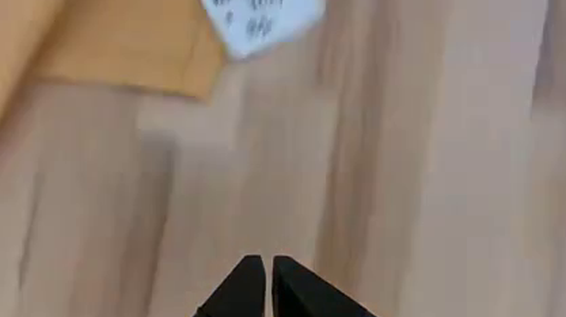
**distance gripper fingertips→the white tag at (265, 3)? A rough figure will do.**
around 13 cm

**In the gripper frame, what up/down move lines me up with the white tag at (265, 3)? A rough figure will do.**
up 7 cm

